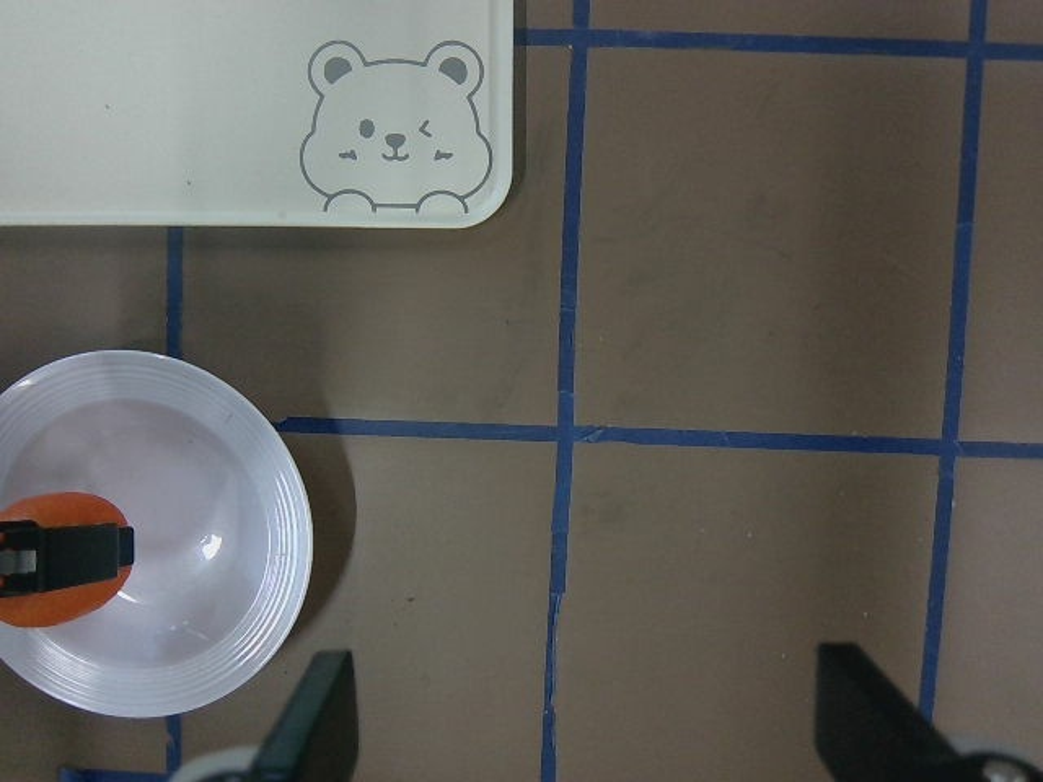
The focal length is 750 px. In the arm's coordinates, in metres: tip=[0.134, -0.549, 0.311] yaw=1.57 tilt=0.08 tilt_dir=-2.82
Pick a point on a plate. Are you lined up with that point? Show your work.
Plate: at (139, 430)
Spot straight below the gripper: (559, 474)
Error right in the image ≈ -0.257 m
Error up in the image ≈ 0.033 m
Image right, in the arm's axes = (cos(yaw), sin(yaw)) = (cos(1.57), sin(1.57)) = (0.001, 1.000)
Image up, in the arm's axes = (-sin(yaw), cos(yaw)) = (-1.000, 0.001)
Move = error right * image right + error up * image up = -0.257 * (0.001, 1.000) + 0.033 * (-1.000, 0.001) = (-0.033, -0.257) m
New position = tip + move = (0.134, -0.549) + (-0.033, -0.257) = (0.101, -0.806) m
Distance to move = sqrt((-0.033)^2 + (-0.257)^2) = 0.259 m
Lined up (within 0.02 m)? 0.259 >= 0.02, so no
